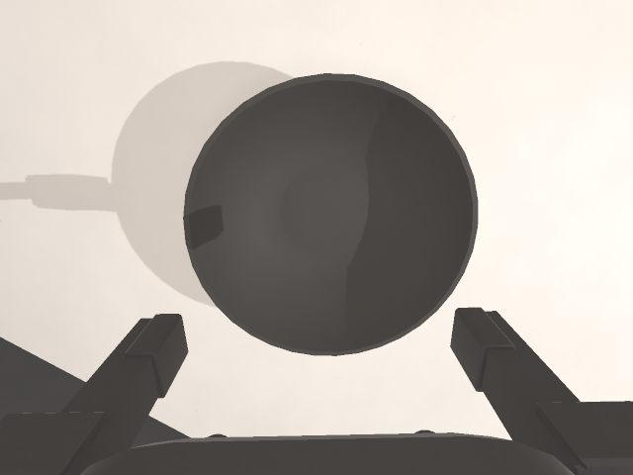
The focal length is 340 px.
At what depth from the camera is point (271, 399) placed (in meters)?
0.29

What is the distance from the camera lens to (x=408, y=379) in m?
0.28

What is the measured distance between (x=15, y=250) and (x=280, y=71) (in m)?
0.22

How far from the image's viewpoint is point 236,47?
19.9cm

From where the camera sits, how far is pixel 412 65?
0.20 meters

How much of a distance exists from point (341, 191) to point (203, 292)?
12.7 centimetres

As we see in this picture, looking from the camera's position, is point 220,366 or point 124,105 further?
point 220,366

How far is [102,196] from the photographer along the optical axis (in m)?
0.23

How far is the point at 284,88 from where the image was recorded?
0.16 metres

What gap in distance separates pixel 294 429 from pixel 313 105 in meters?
0.27

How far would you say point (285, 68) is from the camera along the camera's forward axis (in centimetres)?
20.3

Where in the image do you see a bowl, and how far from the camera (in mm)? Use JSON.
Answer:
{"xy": [330, 215], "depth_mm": 229}

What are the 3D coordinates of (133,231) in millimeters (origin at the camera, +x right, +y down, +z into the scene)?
(-128, -4, 235)

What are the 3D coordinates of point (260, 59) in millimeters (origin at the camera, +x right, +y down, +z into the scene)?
(-33, -106, 201)

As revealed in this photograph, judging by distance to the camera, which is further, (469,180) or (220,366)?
(220,366)

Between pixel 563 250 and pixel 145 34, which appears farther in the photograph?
pixel 563 250

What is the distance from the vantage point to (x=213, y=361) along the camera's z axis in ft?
0.89

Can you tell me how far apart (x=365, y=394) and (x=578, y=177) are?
0.746 feet
